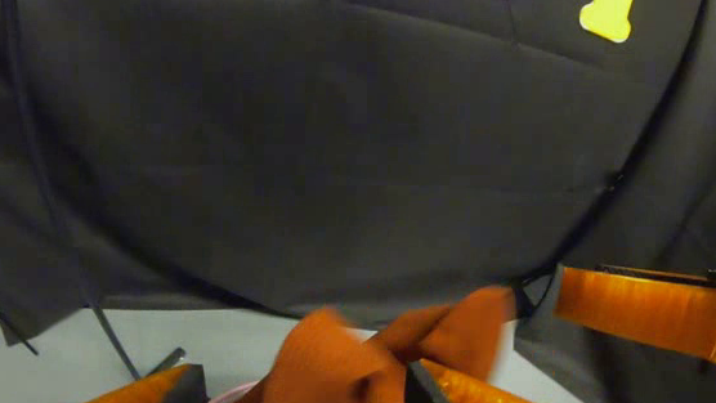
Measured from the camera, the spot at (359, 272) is 94.2 centimeters away.
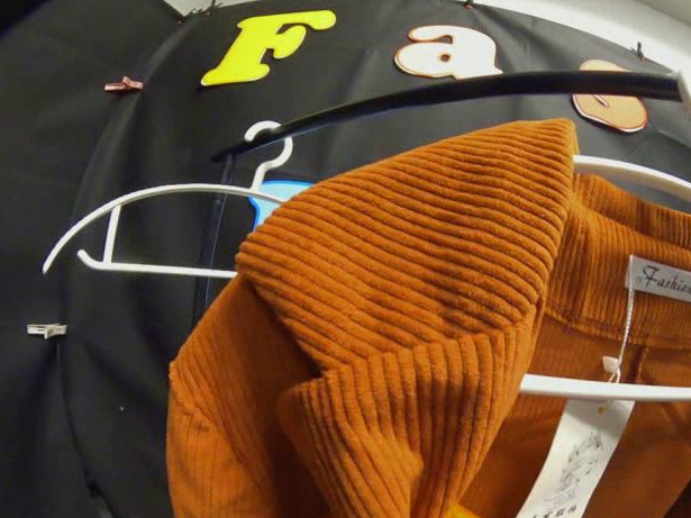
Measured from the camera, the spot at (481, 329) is 7.1 centimeters away.
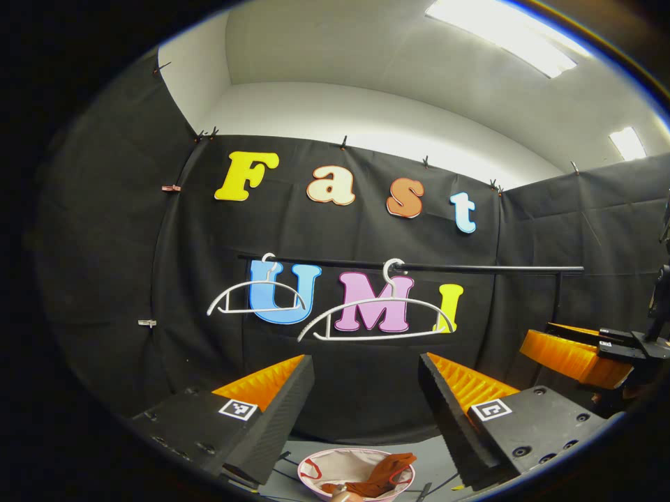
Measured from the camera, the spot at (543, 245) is 68.8 centimeters away.
